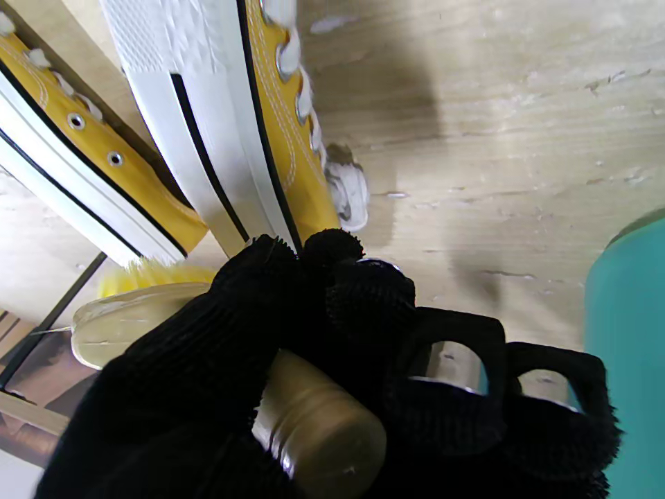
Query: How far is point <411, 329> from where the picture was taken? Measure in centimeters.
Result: 7.9 cm.
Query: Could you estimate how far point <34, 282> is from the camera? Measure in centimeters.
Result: 60.4 cm.
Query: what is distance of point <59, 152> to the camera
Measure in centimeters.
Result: 19.7 cm.
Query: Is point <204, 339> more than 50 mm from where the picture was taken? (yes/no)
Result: Yes.
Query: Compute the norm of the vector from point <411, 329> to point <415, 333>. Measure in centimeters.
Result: 0.2 cm.
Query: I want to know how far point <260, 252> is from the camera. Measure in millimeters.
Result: 94 mm.
